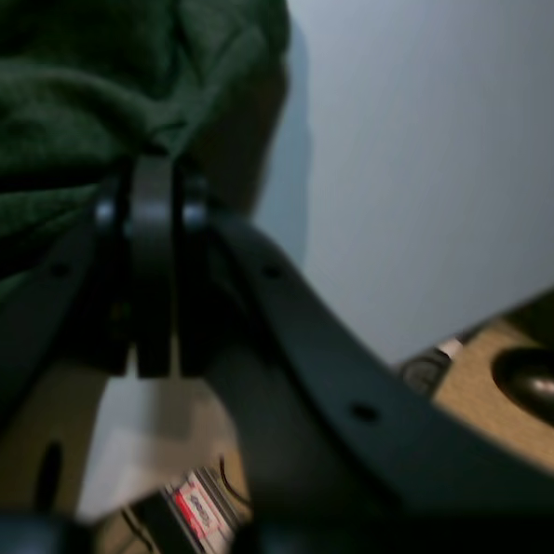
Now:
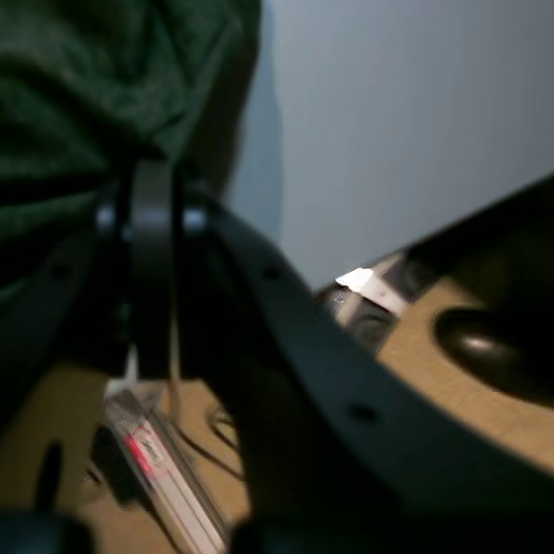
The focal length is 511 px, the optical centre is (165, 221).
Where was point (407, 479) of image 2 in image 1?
on the gripper
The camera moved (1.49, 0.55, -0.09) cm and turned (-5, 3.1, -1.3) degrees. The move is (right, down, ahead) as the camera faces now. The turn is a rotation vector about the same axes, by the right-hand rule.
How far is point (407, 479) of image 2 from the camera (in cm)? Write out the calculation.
Match in image 1: it moves with the camera, so can't triangulate
Estimated depth ≈ 4.7 cm
